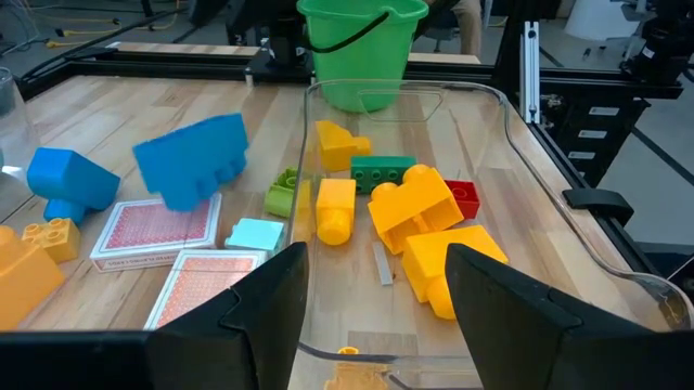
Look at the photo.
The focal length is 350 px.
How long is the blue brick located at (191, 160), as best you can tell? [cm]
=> 10.3 centimeters.
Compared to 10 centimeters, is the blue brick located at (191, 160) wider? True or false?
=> False.
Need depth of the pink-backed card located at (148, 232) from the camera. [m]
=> 0.283 meters.
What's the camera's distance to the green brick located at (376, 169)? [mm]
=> 330 millimeters.
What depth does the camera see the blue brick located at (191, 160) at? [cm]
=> 29.0 centimeters.
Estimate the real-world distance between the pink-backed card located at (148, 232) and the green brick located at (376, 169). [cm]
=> 20.2 centimeters.
